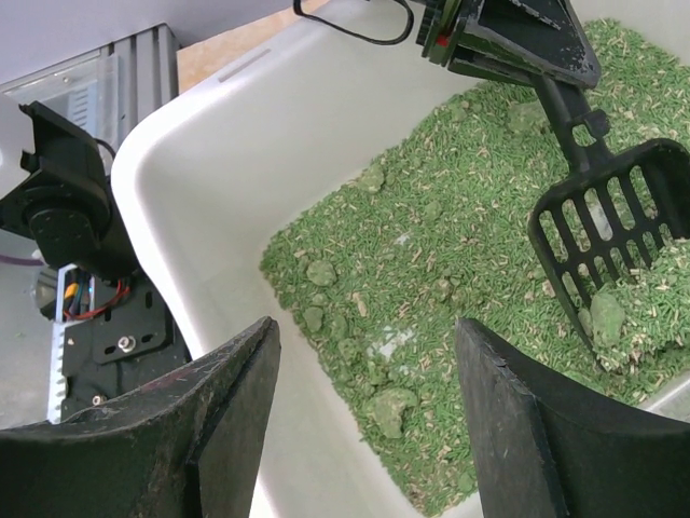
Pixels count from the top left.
Prompt: Tell me the distance from the camera to the black slotted scoop. Measure in centimeters. Return JSON.
Response: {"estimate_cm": 27.4}

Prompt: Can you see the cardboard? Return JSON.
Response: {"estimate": false}

Prompt: How long would a straight line from pixel (362, 21) to pixel (541, 90) be? Measure in centimeters. Return JSON.
Response: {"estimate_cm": 11.7}

Prompt: Give the depth of pixel (225, 274) relative to the camera. Measure in centimeters. Return JSON.
Response: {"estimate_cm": 32.2}

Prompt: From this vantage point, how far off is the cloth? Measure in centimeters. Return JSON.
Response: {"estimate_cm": null}

